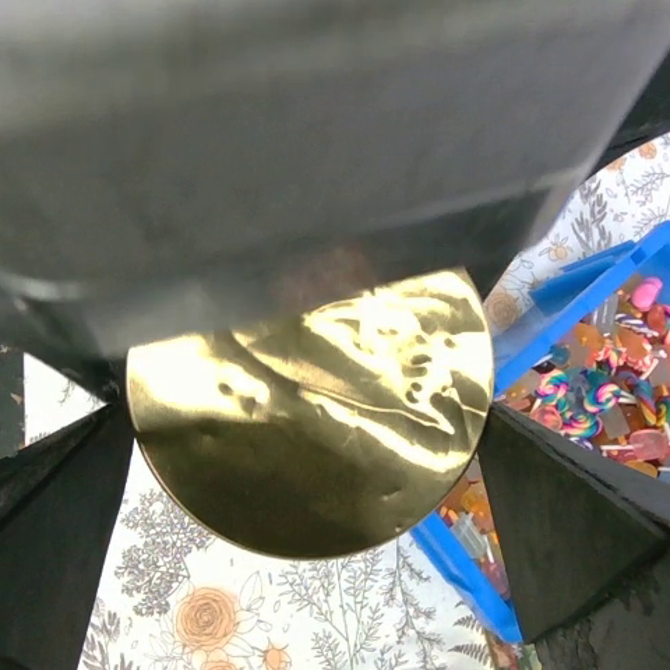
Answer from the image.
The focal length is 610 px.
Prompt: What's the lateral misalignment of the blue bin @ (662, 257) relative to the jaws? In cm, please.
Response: 23.0 right

